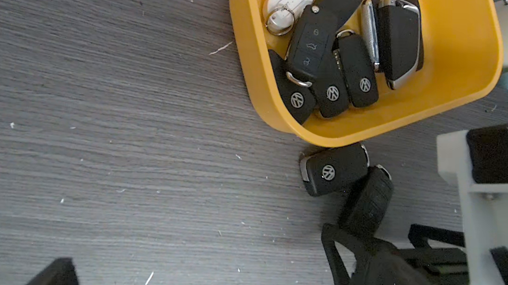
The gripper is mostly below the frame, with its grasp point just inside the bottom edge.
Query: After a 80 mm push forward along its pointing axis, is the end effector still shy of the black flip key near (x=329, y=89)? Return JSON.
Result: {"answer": true}
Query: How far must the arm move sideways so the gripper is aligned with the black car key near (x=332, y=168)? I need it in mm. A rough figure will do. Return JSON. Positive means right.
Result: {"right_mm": 97}
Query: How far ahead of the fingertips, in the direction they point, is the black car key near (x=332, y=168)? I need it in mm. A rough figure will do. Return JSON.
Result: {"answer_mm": 153}
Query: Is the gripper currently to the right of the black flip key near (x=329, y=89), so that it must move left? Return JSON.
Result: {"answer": false}
